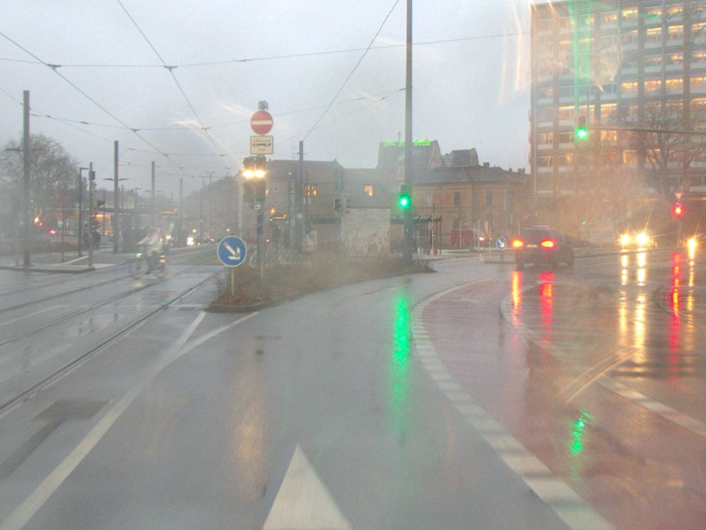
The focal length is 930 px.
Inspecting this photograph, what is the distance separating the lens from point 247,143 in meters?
23.0

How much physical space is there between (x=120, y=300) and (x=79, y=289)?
82cm

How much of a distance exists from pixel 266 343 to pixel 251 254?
1744 mm

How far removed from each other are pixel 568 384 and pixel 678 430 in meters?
2.51

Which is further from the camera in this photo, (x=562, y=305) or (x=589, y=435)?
(x=562, y=305)

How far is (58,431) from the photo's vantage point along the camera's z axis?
7521mm

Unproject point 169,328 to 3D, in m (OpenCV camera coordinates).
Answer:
(-3.70, 1.21, 18.59)

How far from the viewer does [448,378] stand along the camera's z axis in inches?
421

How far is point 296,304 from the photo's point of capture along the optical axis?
1888 centimetres

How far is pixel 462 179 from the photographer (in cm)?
4595

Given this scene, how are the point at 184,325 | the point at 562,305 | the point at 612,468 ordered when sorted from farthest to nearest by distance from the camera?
the point at 562,305, the point at 184,325, the point at 612,468

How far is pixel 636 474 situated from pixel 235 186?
699 inches

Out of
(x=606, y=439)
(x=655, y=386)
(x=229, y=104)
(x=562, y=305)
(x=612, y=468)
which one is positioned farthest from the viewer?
(x=562, y=305)

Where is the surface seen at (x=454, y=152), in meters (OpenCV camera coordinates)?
(5.02, -5.34, 45.97)

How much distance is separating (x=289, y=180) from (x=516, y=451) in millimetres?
12364

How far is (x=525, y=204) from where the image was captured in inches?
1799

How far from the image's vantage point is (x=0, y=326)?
15.7 metres

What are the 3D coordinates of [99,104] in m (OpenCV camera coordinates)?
(-4.97, -3.00, 17.96)

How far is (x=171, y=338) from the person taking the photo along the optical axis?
60.7ft

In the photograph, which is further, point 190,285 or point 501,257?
point 501,257

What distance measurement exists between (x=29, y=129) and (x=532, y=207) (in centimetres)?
2371

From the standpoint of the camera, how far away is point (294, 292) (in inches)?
743

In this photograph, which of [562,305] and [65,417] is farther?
[562,305]
